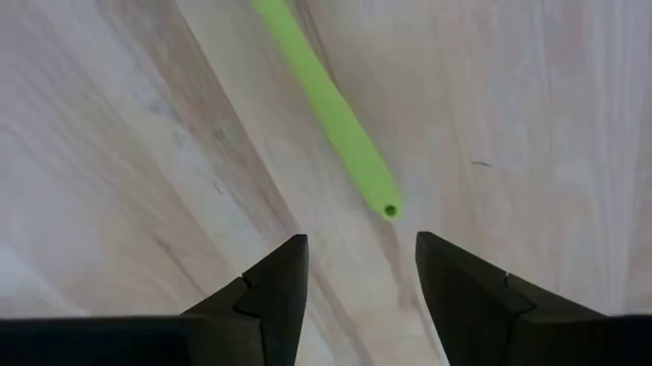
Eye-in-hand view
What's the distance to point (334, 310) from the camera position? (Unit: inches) 9
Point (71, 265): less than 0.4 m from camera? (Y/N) Y.
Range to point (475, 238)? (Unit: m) 0.20
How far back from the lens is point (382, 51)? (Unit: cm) 14
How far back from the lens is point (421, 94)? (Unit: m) 0.15
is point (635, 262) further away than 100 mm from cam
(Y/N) Y.
